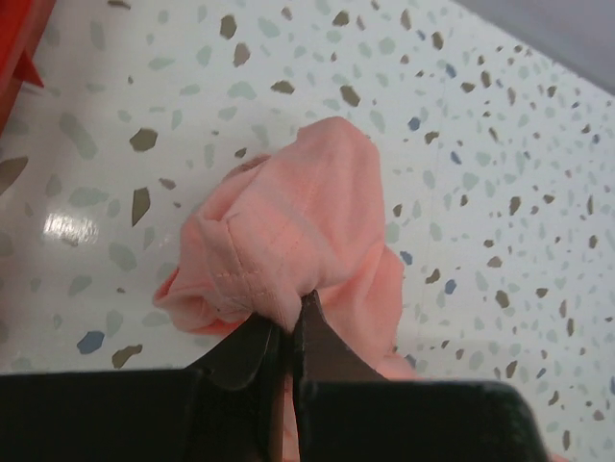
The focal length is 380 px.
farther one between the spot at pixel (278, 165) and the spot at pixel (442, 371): The spot at pixel (442, 371)
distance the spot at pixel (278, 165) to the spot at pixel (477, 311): 29.6 cm
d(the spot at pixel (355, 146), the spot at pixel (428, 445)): 14.6 cm
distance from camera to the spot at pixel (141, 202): 24.9 cm
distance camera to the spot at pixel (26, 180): 22.4 cm
